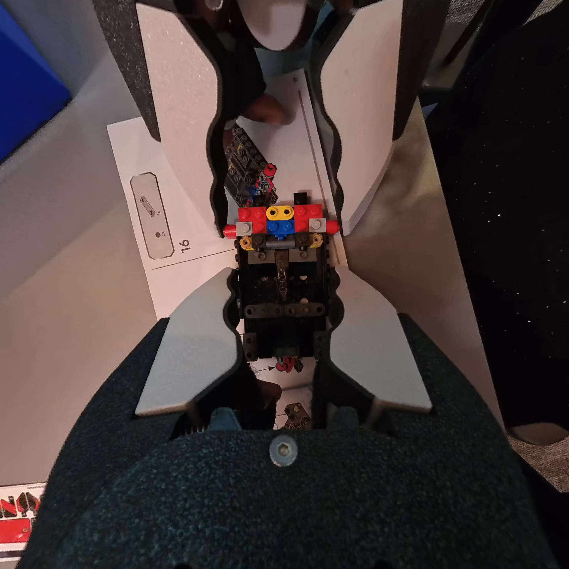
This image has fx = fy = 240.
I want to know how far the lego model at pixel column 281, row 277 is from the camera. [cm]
14cm, roughly.
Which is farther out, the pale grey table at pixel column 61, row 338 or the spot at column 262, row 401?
The pale grey table at pixel column 61, row 338 is farther.
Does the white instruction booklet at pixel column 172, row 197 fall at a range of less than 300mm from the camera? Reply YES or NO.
YES
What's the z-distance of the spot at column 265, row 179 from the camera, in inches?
Around 6in.
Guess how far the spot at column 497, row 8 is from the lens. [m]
It's about 0.26m away.
